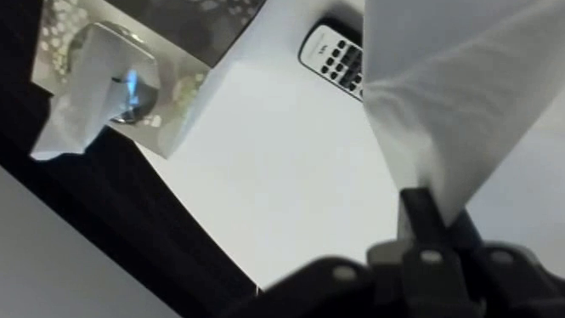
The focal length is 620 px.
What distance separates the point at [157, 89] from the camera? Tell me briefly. The point at [157, 89] appears at a camera distance of 40.7 centimeters.
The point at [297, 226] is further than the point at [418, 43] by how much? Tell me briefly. The depth of the point at [297, 226] exceeds that of the point at [418, 43] by 52.3 centimeters.
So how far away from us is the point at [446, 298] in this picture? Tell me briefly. The depth of the point at [446, 298] is 10.6 centimeters.
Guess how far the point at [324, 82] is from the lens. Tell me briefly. Seen from the camera, the point at [324, 82] lies at a depth of 53.7 centimeters.
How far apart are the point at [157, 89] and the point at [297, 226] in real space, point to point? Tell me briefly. The distance of the point at [157, 89] from the point at [297, 226] is about 32.8 centimeters.
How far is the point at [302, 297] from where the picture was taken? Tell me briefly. The distance from the camera to the point at [302, 297] is 11.2 centimeters.
